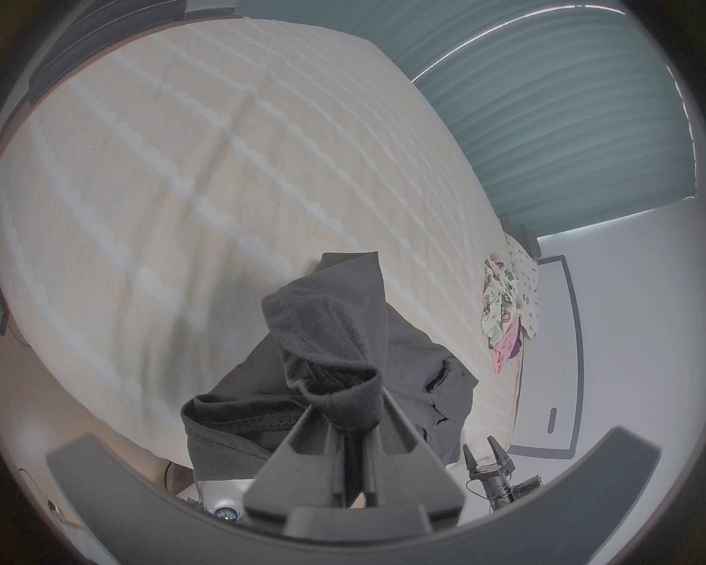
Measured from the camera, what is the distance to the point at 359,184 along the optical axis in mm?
248

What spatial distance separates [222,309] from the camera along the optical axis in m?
0.13

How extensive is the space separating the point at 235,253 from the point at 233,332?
0.209ft

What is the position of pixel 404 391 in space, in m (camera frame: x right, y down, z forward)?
(0.067, 0.140, 0.222)

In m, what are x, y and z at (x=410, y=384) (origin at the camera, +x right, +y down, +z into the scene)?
(0.078, 0.135, 0.231)

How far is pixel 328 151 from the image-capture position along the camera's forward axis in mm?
224

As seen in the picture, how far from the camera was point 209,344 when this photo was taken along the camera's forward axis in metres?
0.12

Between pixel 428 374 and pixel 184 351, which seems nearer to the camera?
pixel 184 351

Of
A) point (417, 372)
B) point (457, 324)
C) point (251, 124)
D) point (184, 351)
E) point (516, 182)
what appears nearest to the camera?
point (184, 351)

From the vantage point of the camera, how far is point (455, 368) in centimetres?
28.2

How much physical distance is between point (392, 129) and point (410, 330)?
425mm

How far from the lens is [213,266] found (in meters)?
0.13

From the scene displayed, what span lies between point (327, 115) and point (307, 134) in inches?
2.92

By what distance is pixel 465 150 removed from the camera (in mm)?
1138

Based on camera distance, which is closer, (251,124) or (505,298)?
(251,124)

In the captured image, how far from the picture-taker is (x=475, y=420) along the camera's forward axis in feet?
1.35

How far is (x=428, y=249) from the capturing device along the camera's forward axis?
340mm

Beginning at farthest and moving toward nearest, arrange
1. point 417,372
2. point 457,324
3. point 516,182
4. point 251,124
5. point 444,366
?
point 516,182 > point 457,324 > point 444,366 > point 417,372 > point 251,124

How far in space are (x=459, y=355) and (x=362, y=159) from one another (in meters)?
0.43

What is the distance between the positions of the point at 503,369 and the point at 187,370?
39.89 inches

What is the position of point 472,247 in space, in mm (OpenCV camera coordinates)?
(378, -110, 535)

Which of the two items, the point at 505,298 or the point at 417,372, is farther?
the point at 505,298

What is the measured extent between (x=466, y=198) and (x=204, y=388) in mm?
837
